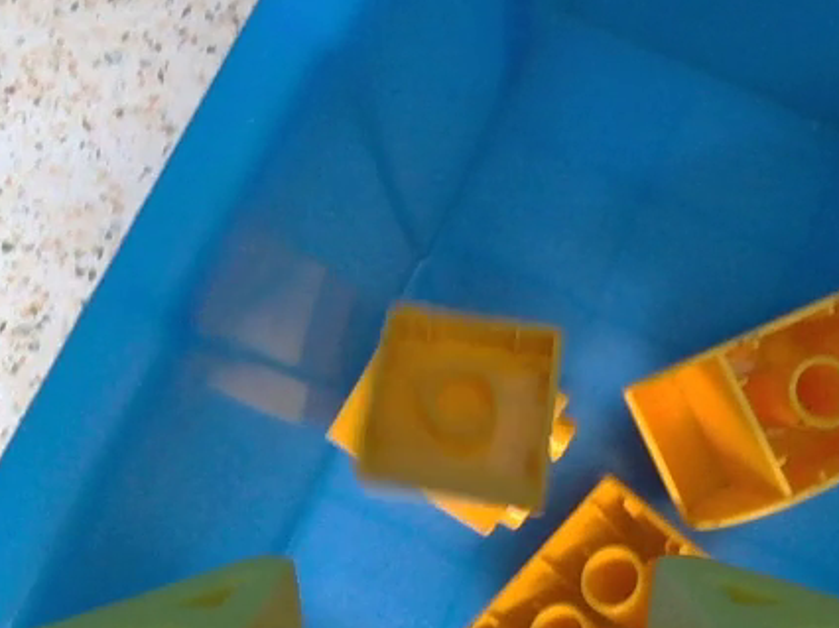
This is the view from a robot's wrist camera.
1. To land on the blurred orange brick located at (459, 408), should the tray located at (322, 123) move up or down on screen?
Down
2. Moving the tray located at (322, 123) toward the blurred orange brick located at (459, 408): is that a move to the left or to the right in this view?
Right
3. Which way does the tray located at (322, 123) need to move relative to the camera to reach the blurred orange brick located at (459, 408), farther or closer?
Farther
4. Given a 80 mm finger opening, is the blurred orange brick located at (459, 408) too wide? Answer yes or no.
No
